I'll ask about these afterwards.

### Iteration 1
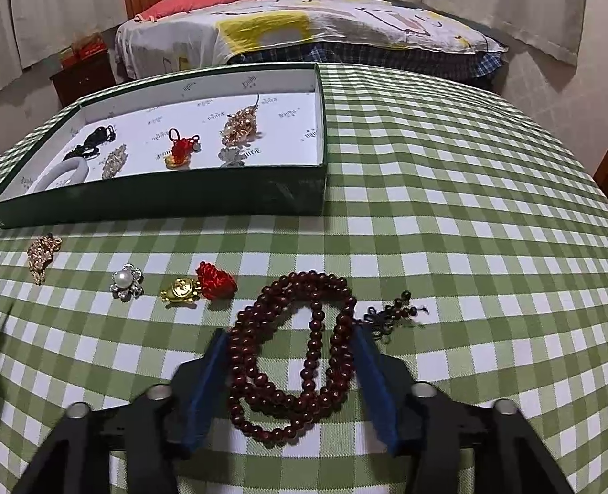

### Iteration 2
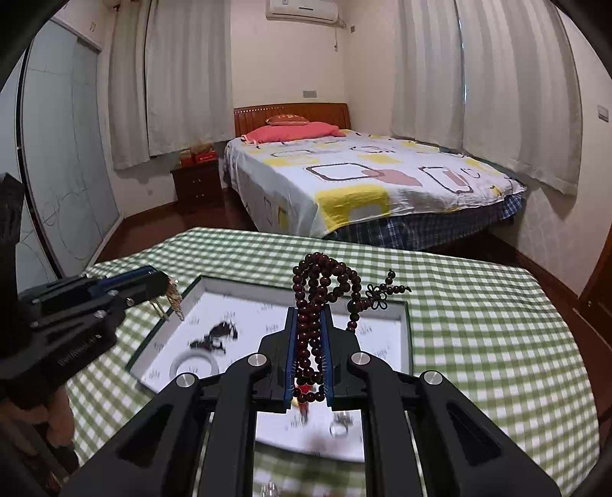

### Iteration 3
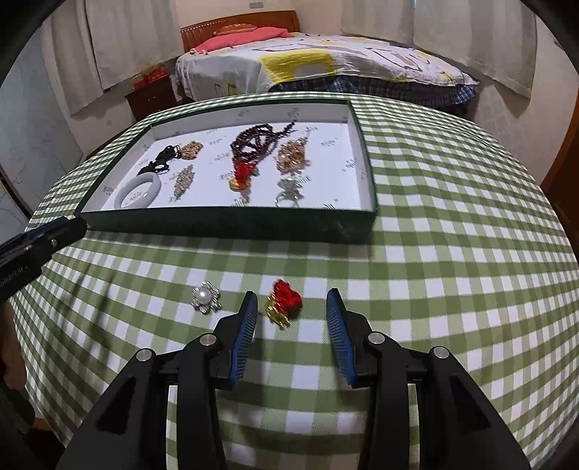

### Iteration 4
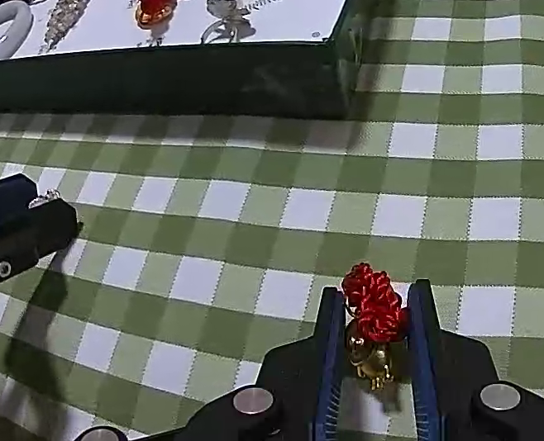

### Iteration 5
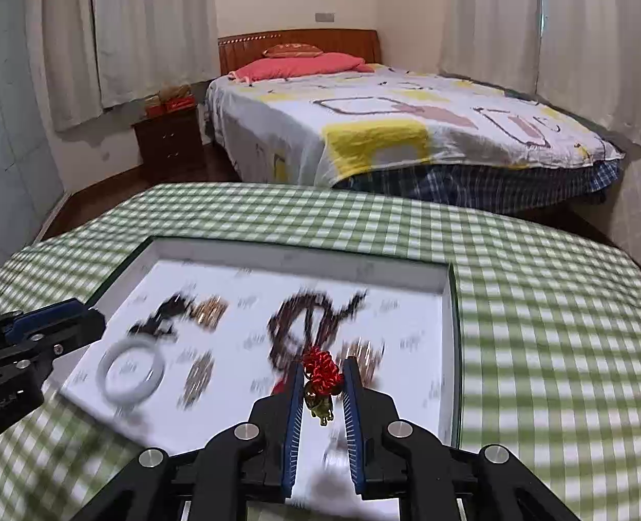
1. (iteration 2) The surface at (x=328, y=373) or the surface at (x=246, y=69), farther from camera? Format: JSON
{"estimate": "surface at (x=246, y=69)"}
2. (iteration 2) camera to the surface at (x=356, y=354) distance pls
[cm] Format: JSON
{"estimate_cm": 7.4}
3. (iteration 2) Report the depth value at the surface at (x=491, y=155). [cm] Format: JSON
{"estimate_cm": 108.7}
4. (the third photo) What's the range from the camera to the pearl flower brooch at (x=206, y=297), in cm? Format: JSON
{"estimate_cm": 13.6}
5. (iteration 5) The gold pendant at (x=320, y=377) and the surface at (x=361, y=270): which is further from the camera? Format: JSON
{"estimate": "surface at (x=361, y=270)"}
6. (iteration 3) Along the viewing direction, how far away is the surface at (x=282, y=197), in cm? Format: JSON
{"estimate_cm": 19.0}
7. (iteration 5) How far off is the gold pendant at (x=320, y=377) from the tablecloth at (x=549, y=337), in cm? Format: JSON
{"estimate_cm": 24.2}
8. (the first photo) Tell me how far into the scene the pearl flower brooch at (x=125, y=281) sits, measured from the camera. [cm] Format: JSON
{"estimate_cm": 13.8}
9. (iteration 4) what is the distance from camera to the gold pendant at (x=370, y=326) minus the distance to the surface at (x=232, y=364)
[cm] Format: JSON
{"estimate_cm": -2.7}
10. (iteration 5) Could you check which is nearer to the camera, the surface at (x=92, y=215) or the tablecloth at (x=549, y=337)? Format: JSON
{"estimate": "tablecloth at (x=549, y=337)"}
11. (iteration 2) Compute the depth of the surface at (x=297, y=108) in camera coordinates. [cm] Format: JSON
{"estimate_cm": 225.4}
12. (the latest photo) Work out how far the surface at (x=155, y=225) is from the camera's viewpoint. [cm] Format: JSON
{"estimate_cm": 46.8}
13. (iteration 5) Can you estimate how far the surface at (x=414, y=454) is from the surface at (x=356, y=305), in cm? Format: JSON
{"estimate_cm": 21.0}
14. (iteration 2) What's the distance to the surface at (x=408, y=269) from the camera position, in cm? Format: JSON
{"estimate_cm": 44.0}
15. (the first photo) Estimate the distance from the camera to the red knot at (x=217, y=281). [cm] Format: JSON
{"estimate_cm": 13.0}
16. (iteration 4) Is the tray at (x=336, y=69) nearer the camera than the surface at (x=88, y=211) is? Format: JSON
{"estimate": true}
